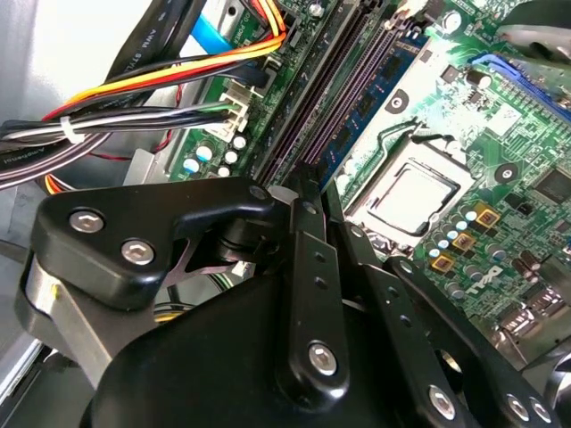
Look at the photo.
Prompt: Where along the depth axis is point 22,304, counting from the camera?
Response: about 0.081 m

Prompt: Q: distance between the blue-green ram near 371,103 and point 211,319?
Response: about 0.115 m

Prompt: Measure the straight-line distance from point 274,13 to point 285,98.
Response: about 0.045 m

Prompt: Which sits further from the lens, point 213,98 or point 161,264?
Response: point 213,98

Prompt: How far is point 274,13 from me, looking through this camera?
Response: about 0.118 m

